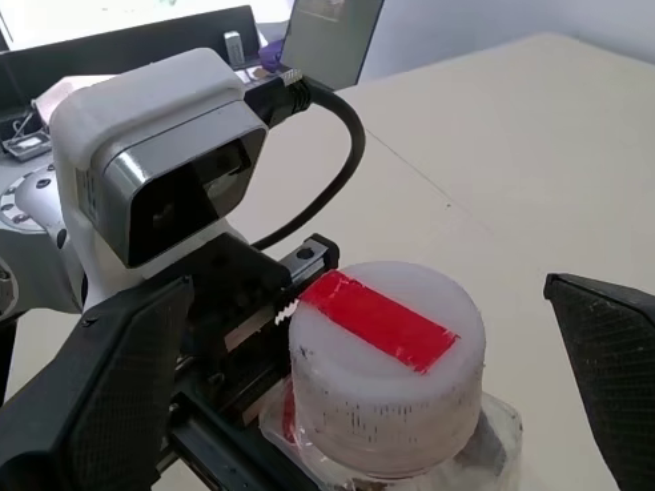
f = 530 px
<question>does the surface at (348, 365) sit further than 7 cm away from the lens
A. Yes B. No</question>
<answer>A. Yes</answer>
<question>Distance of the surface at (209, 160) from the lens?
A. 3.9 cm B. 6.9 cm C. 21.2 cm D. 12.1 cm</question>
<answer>D. 12.1 cm</answer>
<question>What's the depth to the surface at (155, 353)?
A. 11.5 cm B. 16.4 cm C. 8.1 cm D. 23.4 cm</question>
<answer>C. 8.1 cm</answer>
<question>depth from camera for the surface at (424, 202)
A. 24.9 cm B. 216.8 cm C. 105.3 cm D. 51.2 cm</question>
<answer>D. 51.2 cm</answer>
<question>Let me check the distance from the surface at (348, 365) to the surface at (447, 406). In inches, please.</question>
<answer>0.8 in.</answer>
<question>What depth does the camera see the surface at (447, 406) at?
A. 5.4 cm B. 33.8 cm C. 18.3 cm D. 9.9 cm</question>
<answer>D. 9.9 cm</answer>
